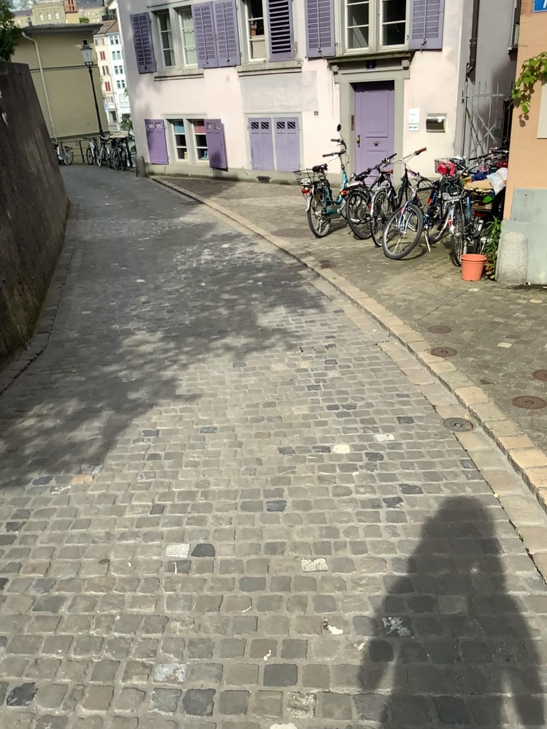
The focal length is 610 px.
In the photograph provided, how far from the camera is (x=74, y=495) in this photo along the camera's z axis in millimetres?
2865

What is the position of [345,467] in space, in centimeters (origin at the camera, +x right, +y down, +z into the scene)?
(36, 55, 306)

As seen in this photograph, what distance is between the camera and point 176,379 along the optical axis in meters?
4.23

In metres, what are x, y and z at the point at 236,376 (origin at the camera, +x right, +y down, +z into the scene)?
(-0.25, 0.13, 4.23)

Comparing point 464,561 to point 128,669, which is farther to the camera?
point 464,561

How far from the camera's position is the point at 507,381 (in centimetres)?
381

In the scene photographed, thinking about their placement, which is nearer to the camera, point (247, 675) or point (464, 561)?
point (247, 675)

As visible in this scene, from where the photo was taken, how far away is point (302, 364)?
172 inches

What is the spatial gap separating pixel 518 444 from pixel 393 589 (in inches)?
51.9

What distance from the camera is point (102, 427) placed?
11.7 feet

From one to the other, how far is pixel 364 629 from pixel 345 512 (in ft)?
2.28

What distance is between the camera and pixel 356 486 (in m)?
2.88

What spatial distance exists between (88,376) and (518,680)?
132 inches

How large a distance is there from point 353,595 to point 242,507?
0.72 metres

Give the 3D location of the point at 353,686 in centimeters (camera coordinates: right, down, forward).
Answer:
(24, 98, 182)

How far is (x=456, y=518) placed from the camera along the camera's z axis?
2.62 metres

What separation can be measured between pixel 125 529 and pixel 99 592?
0.39 m

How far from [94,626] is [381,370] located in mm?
2665

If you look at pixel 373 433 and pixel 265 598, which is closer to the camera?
pixel 265 598

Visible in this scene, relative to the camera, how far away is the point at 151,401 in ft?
12.8

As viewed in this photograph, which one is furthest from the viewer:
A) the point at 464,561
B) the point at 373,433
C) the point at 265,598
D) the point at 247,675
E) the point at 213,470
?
the point at 373,433

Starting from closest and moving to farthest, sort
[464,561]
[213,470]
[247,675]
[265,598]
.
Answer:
[247,675], [265,598], [464,561], [213,470]

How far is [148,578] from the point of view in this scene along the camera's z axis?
7.54 feet
